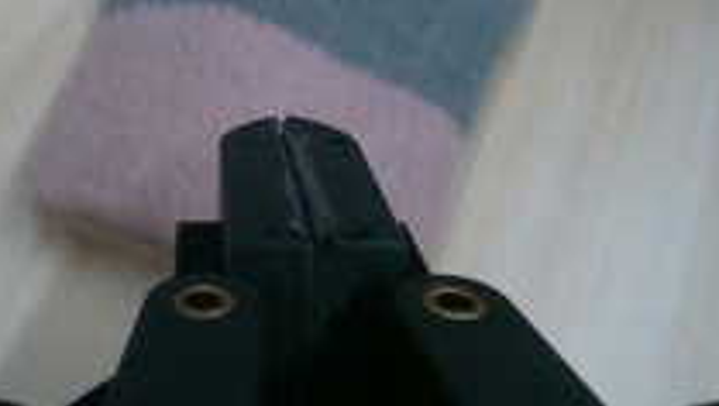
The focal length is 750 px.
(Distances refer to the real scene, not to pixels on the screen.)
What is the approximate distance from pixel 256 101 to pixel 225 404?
4.32 inches

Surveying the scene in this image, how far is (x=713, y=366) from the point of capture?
0.169 m

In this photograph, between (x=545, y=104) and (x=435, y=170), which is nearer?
(x=435, y=170)

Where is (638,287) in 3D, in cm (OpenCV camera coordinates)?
(5.7, 1.7, 17.3)

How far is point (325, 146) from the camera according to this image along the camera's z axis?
10.2 centimetres

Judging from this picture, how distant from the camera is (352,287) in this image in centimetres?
8.1

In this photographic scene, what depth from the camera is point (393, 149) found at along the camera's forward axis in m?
0.164

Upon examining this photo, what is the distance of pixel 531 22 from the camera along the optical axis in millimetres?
197

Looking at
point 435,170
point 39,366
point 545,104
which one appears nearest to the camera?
point 39,366

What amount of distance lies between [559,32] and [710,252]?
0.062m

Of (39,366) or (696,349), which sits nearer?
(39,366)

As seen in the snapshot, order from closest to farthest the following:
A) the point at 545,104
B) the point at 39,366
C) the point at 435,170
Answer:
the point at 39,366 → the point at 435,170 → the point at 545,104

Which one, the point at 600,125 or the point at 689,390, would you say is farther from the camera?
the point at 600,125

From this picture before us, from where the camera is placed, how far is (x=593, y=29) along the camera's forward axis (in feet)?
0.657

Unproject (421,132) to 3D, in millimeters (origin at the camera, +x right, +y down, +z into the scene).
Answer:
(13, -16, 166)

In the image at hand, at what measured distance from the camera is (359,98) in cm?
16.8

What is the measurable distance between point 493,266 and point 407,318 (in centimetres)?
9.7

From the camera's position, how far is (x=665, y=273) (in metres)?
0.176

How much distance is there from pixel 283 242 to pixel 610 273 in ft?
0.363

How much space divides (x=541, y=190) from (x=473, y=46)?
3.6 cm

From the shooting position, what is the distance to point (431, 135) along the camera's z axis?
0.166 metres

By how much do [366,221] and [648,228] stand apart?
0.112 m

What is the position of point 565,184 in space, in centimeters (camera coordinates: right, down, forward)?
(4.5, -0.5, 18.0)
